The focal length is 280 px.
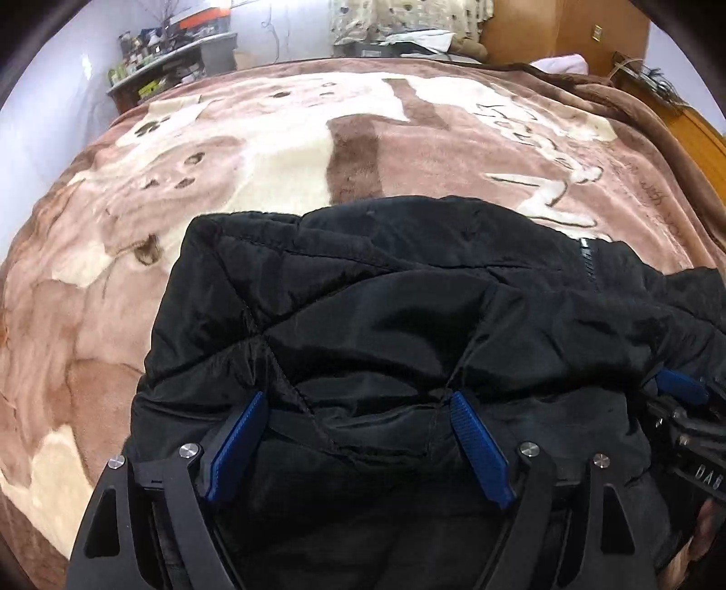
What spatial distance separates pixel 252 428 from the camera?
0.09 metres

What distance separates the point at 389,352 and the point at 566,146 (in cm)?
58.5

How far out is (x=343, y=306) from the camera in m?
0.11

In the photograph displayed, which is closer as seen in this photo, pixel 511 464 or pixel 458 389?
pixel 511 464

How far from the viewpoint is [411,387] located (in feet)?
0.35

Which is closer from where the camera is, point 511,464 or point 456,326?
point 511,464

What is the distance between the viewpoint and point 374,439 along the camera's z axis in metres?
0.10

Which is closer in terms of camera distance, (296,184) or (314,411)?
(314,411)

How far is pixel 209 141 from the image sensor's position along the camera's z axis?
1.091 feet

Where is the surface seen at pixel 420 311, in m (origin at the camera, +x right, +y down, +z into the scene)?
(0.023, -0.002, 0.103)

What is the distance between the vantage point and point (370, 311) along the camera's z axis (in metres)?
0.10

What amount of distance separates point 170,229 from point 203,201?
0.158 feet

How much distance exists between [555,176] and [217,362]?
0.44 metres

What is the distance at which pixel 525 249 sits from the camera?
11.3 centimetres

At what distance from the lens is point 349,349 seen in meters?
0.10

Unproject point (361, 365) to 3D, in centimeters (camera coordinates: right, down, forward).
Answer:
(0.1, 1.8, 10.6)

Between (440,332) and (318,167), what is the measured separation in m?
0.25

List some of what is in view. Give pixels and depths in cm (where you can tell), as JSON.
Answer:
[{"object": "cluttered shelf", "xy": [172, 59]}, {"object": "black quilted jacket", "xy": [386, 295], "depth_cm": 10.4}]
